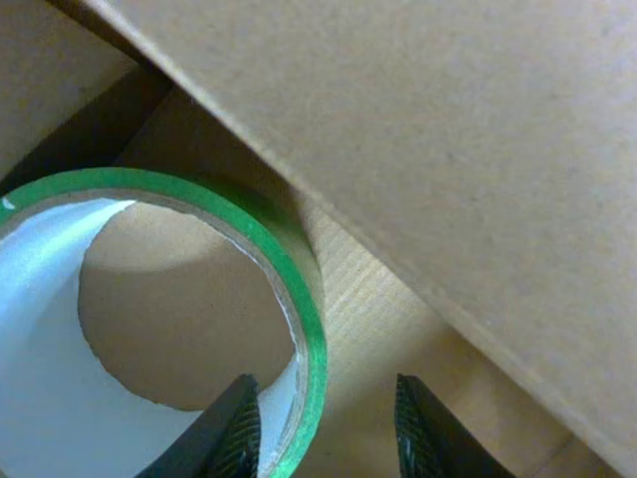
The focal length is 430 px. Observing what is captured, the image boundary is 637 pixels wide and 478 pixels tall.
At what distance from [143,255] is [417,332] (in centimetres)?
9.5

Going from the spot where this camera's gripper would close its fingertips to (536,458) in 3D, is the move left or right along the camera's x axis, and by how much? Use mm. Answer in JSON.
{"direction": "right", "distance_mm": 78}

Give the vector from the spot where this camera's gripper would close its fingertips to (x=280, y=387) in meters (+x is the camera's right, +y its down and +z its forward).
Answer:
(-0.015, 0.014, 0.047)

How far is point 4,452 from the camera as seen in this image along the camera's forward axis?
0.343ft

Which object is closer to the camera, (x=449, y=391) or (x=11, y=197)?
(x=11, y=197)

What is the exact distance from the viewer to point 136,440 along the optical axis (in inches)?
5.47

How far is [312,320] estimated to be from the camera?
0.309ft

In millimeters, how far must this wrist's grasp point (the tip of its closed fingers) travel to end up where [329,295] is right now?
52

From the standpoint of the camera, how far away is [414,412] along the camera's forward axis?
74 millimetres

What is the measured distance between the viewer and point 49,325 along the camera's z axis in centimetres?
13.2

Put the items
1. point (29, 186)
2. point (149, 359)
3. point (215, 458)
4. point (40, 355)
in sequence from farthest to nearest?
point (149, 359) → point (40, 355) → point (29, 186) → point (215, 458)

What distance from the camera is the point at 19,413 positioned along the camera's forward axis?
0.371ft

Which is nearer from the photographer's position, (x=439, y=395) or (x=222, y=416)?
(x=222, y=416)

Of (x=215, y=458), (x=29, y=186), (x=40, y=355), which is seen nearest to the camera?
(x=215, y=458)

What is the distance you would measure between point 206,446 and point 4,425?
78 mm

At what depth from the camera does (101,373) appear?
0.148m

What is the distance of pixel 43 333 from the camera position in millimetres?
129

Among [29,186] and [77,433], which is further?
[77,433]

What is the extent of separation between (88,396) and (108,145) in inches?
3.12

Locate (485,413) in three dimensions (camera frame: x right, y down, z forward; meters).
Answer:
(0.060, 0.062, 0.152)

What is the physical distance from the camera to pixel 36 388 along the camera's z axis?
0.122 metres

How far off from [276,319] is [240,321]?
0.012 m

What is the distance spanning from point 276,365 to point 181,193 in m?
0.081

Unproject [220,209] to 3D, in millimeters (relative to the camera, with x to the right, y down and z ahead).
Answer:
(-20, -6, 90)

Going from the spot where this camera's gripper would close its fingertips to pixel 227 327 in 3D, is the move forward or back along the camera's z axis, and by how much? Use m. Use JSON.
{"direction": "forward", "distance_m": 0.052}

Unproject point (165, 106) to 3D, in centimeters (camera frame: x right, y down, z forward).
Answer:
(-4.8, -4.1, 13.6)
